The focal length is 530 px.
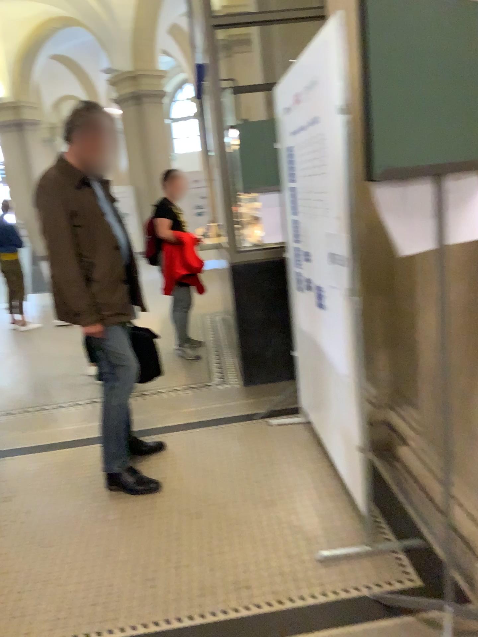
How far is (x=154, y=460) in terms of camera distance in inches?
118

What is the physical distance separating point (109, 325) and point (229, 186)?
146 centimetres

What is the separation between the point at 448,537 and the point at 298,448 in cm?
113

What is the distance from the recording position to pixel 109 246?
264 cm

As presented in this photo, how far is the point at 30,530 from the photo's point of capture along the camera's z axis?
2.47 metres

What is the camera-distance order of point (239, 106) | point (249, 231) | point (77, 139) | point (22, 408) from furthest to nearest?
1. point (22, 408)
2. point (249, 231)
3. point (239, 106)
4. point (77, 139)

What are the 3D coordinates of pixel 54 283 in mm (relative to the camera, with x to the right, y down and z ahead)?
(-897, -160, 2559)

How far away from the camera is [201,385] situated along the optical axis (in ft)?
13.7

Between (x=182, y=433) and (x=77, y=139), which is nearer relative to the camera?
(x=77, y=139)

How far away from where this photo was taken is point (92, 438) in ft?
11.1

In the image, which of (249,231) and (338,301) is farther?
(249,231)

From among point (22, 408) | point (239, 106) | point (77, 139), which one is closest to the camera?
point (77, 139)

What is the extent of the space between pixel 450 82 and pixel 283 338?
275 centimetres

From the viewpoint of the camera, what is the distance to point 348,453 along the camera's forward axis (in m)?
2.33

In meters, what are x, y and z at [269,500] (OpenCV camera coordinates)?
(0.14, 0.87, 2.50)

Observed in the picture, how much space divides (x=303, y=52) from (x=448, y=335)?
129 centimetres

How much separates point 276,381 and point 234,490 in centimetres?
143

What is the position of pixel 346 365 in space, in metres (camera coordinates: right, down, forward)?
(0.43, 0.20, 2.13)

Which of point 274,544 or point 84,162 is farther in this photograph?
point 84,162

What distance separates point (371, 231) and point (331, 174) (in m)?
0.85

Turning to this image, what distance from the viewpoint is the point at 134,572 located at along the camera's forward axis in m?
2.11

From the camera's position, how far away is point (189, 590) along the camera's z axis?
1983 millimetres

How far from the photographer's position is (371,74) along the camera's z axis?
3.65 feet
